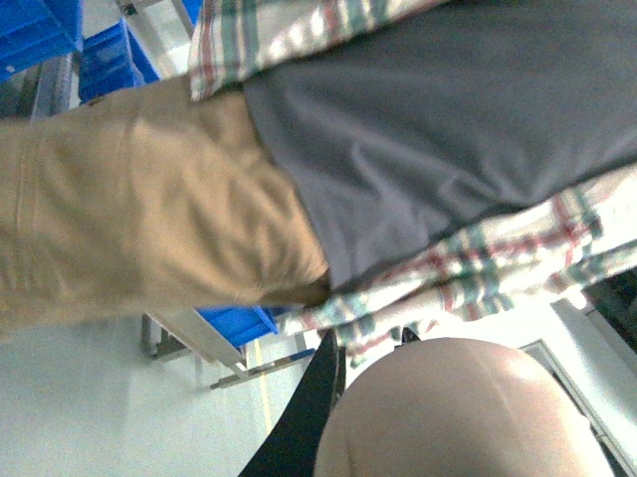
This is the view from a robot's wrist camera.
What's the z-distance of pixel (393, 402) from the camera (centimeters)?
Somewhere near 7.3 cm.
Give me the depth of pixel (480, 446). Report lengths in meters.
0.063 m, roughly.
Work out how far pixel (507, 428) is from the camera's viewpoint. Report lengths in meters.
0.064 m from the camera.
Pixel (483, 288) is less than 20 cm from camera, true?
no
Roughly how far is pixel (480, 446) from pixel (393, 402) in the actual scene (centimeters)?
Looks like 1.6 cm.
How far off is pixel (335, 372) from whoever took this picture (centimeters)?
The depth is 8.7 cm.
